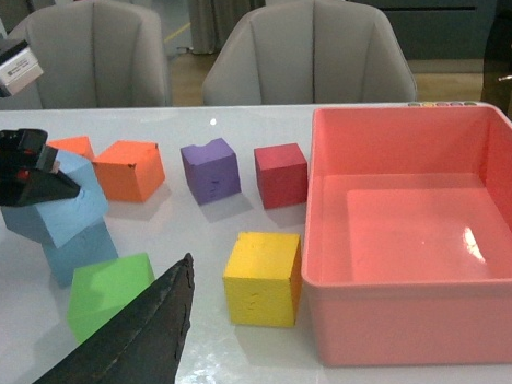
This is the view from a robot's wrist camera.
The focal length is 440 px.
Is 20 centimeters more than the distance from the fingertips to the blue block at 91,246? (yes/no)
no
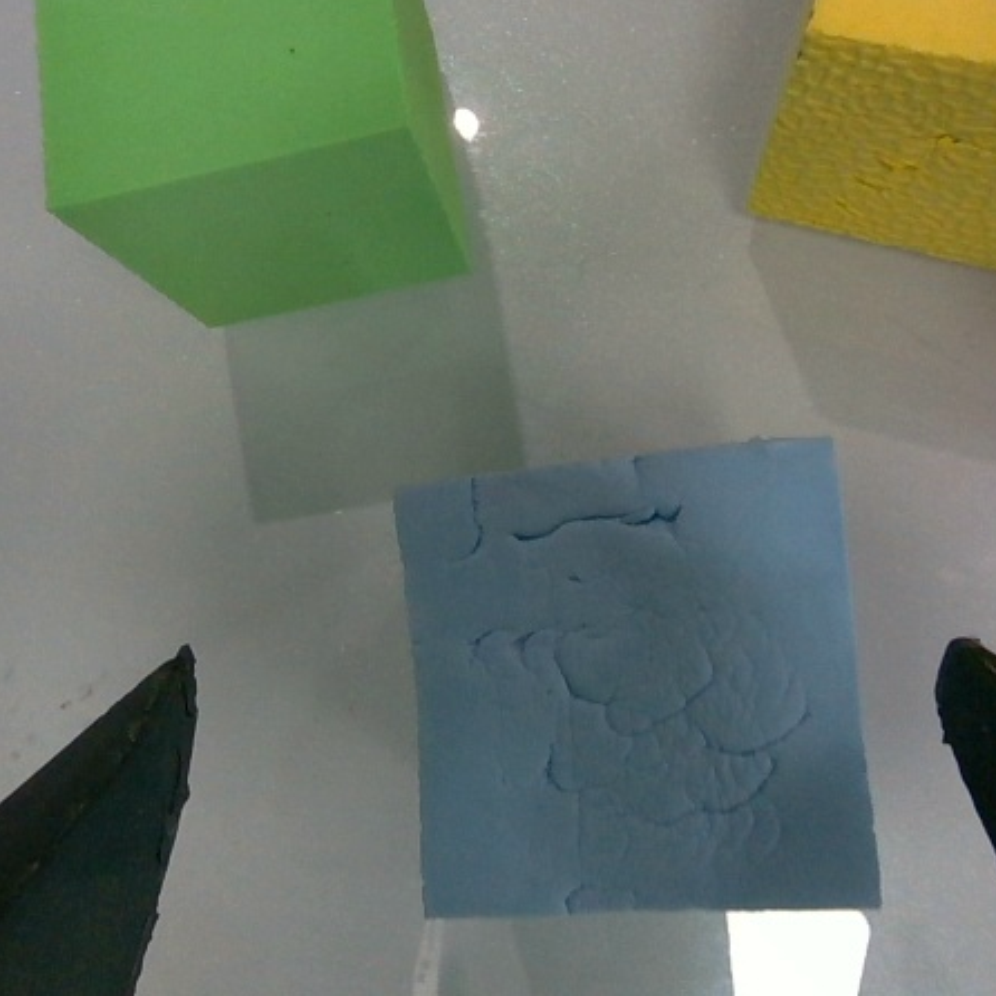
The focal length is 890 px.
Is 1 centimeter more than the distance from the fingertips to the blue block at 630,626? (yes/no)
no
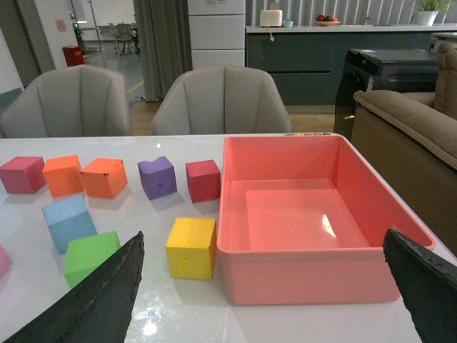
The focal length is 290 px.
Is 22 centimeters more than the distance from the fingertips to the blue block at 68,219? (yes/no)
no
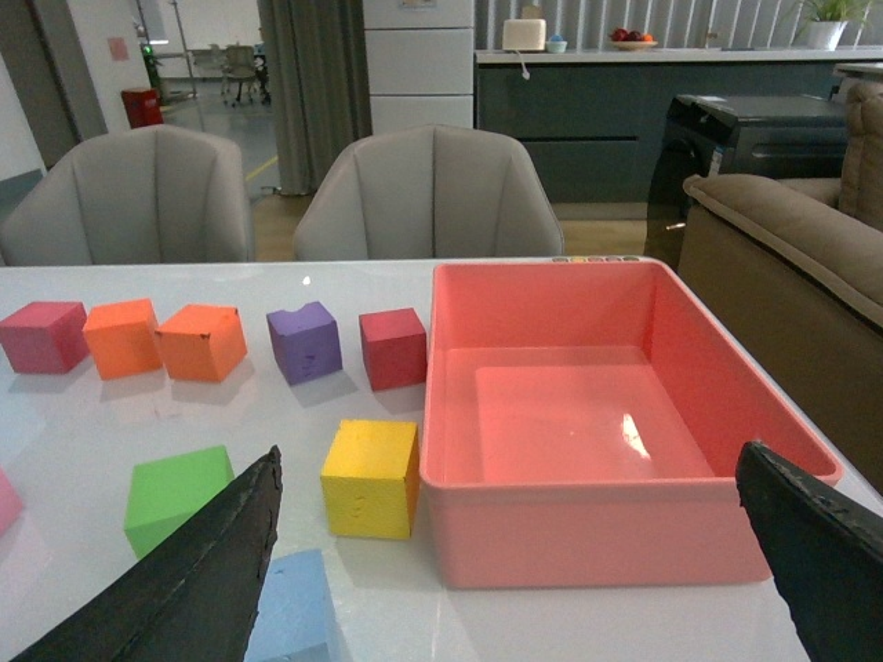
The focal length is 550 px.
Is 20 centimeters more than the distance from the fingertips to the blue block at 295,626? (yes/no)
no
